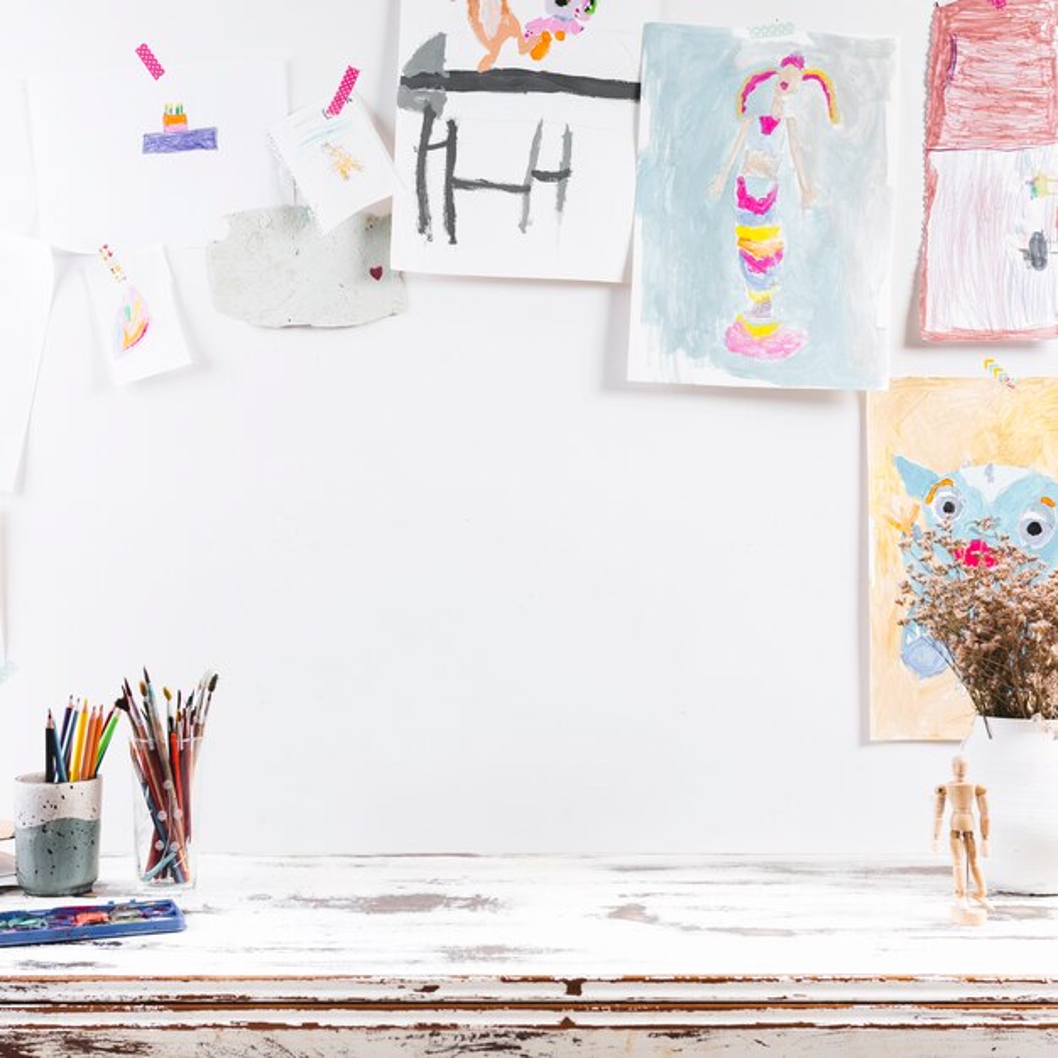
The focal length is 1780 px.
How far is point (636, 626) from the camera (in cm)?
158.6
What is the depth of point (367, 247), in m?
1.580
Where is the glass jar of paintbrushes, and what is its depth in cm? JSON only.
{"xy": [166, 778], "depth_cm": 140.0}
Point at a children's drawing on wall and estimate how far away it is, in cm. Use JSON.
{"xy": [761, 212], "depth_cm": 157.6}
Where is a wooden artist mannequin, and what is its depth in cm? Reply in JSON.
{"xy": [964, 842], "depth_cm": 134.0}
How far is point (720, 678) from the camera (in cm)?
158.6
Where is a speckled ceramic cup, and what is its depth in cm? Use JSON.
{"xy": [58, 835], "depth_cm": 137.1}
